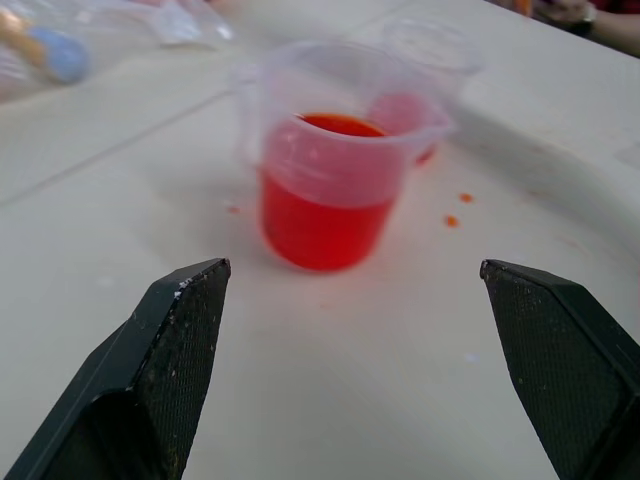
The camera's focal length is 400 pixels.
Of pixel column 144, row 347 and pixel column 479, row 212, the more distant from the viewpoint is pixel column 479, row 212.
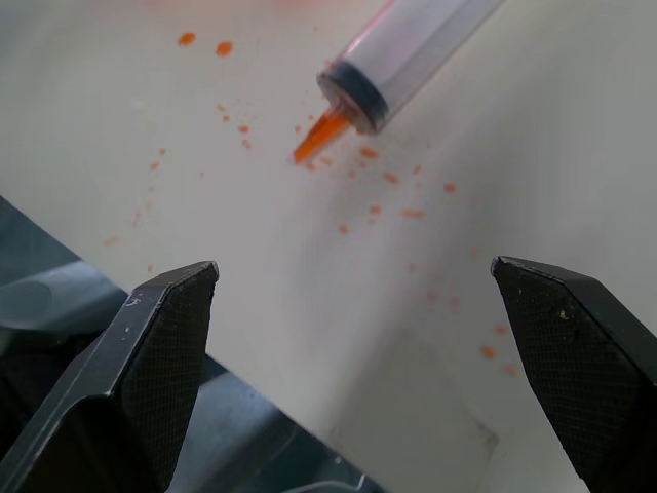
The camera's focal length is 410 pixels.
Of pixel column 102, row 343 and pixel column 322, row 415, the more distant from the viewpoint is pixel column 322, row 415.
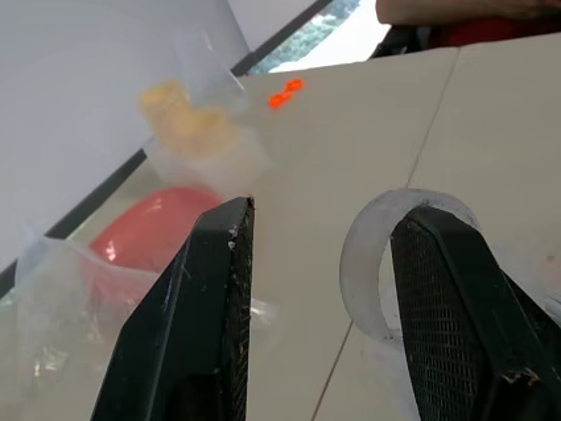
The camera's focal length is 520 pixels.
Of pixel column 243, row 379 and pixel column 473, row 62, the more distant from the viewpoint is pixel column 473, row 62.
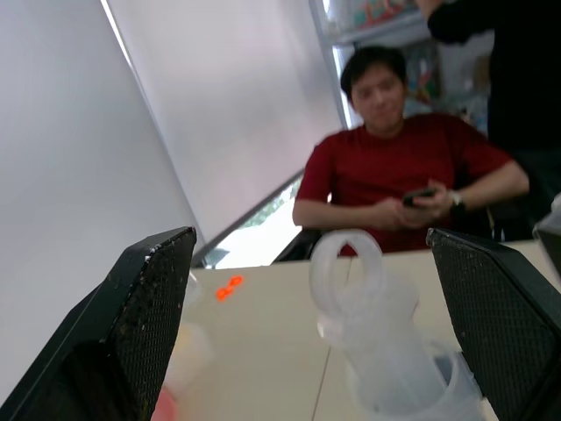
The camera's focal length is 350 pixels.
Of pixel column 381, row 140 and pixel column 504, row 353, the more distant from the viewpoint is pixel column 381, row 140.
